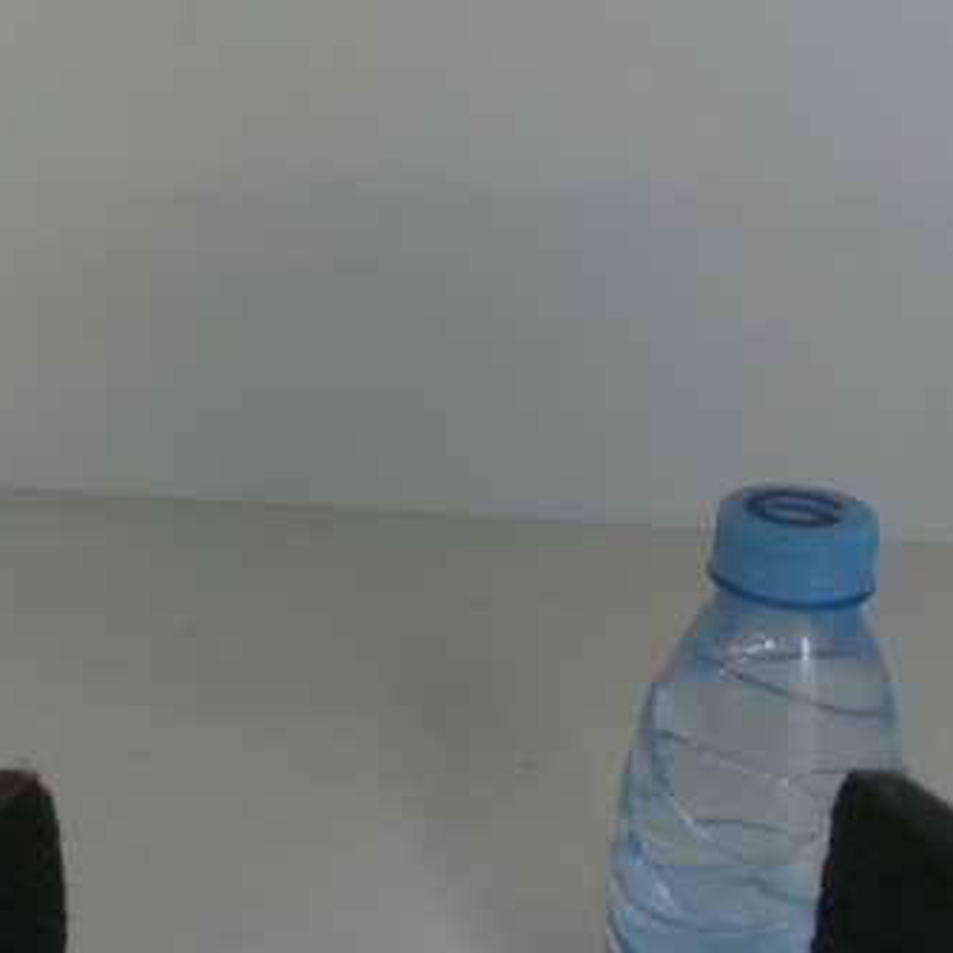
<question>In the direction the gripper is pointing, how far off is the bottle @ column 766, row 715?
(A) 6 cm
(B) 44 cm
(C) 23 cm
(D) 12 cm</question>
<answer>(D)</answer>
<question>If the jaws kept going straight ahead, would they pass within 4 cm of the bottle @ column 766, row 715?
(A) No
(B) Yes</question>
<answer>(A)</answer>
